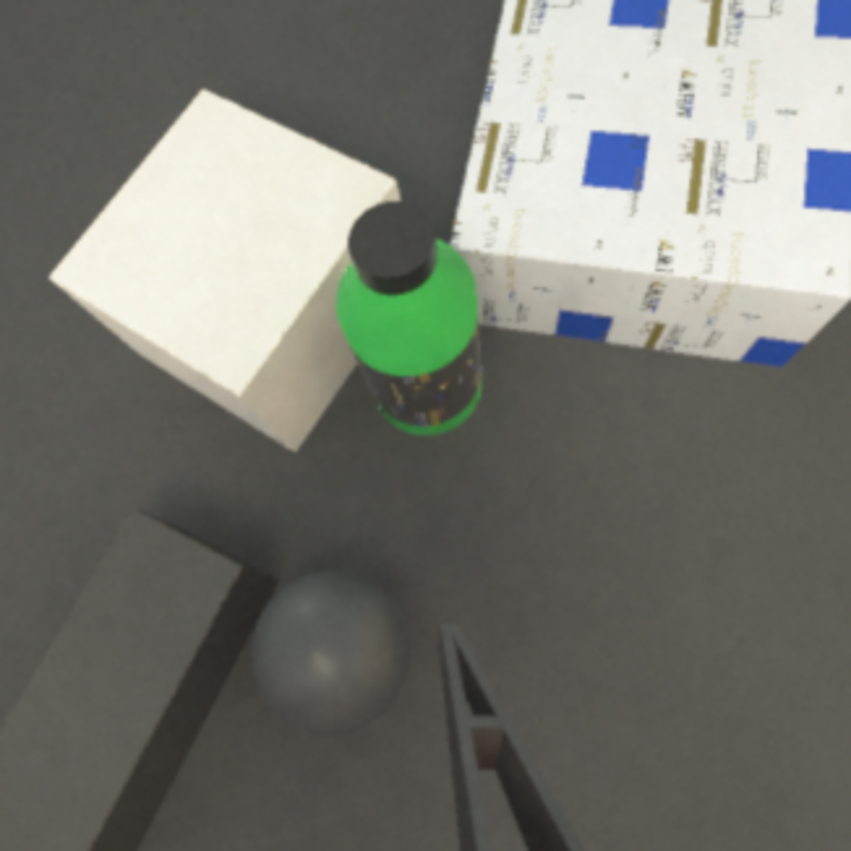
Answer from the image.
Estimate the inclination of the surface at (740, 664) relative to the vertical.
90°
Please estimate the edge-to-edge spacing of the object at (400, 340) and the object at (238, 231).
10 mm
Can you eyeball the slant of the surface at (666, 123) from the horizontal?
0°
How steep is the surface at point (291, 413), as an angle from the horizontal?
90°
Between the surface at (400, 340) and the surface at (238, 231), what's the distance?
100 mm
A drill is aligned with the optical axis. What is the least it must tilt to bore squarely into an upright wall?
72°
